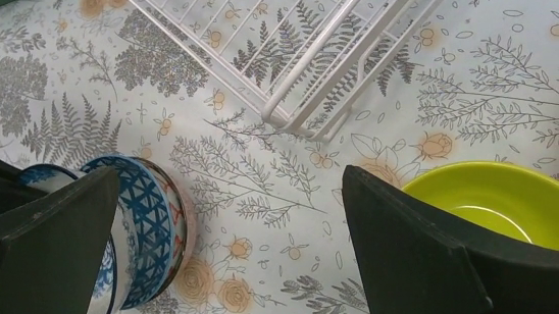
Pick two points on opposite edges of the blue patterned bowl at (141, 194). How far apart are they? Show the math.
Physical span ≈ 10.6 cm
Edge pixels: (115, 153), (155, 294)
Span in the image = √((155 - 115)² + (294 - 153)²) = 147 px
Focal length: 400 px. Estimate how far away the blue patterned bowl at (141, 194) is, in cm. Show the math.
Depth = focal length × physical span / span in the image = 400 × 10.6 / 147 = 28.8 cm
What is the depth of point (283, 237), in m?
0.321
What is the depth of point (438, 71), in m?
0.289
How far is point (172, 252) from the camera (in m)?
0.276
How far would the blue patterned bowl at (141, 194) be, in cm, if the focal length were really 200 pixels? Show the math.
Depth = focal length × physical span / span in the image = 200 × 10.6 / 147 = 14.4 cm
